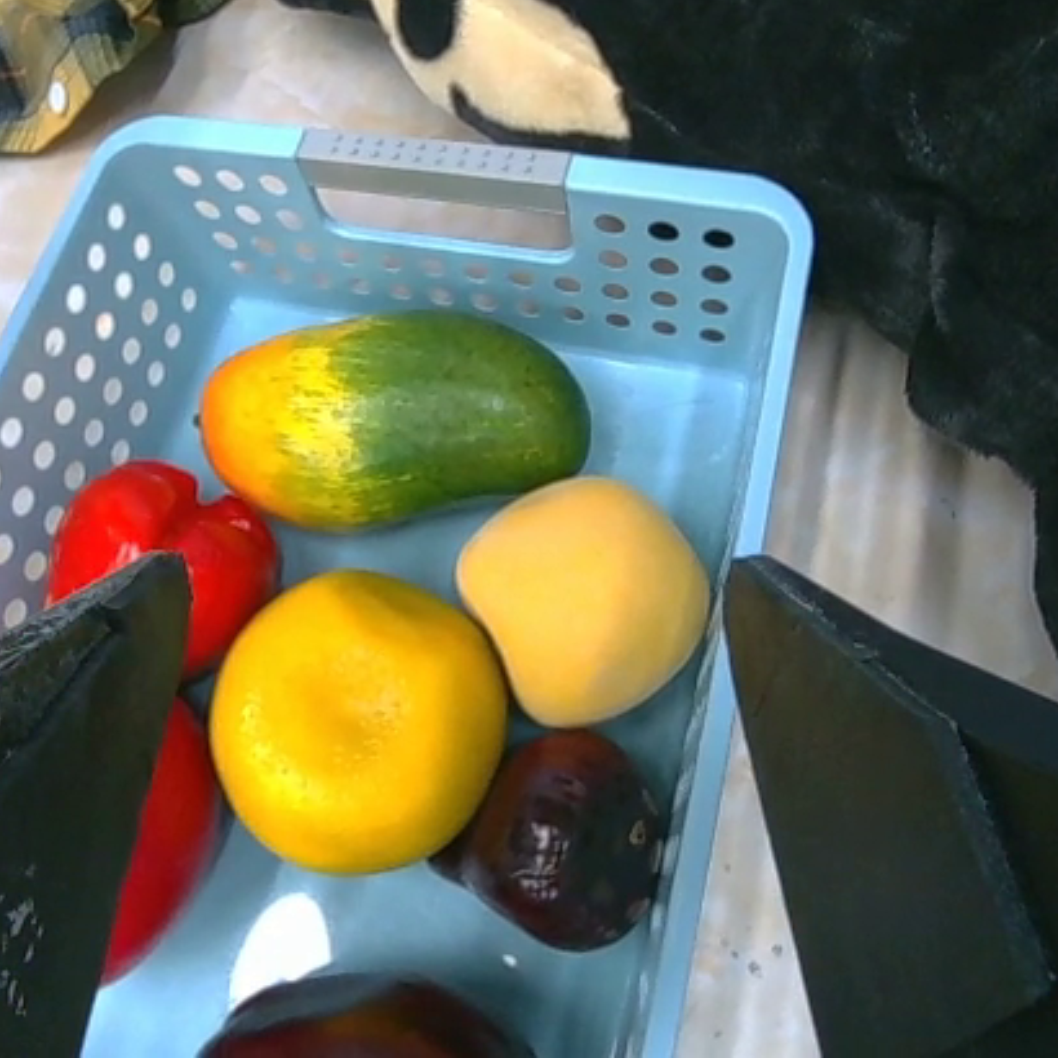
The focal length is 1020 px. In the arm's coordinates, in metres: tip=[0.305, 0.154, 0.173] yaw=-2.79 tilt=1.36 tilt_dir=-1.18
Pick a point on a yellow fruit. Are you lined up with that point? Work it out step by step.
Yellow fruit: at (359, 698)
Where the gripper would land if it went straight down: (545, 744)
Error right in the image ≈ -0.043 m
Error up in the image ≈ 0.008 m
Image right, in the arm's axes = (cos(yaw), sin(yaw)) = (cos(-2.79), sin(-2.79)) = (-0.939, -0.344)
Image up, in the arm's axes = (-sin(yaw), cos(yaw)) = (0.344, -0.939)
Move = error right · image right + error up · image up = -0.043 · (-0.939, -0.344) + 0.008 · (0.344, -0.939) = (0.043, 0.007) m
Goal = tip + move = (0.305, 0.154) + (0.043, 0.007) = (0.348, 0.161) m
Distance to move = √(0.043² + 0.007²) = 0.044 m
Lined up (within 0.02 m)? 0.044 ≥ 0.02, so no
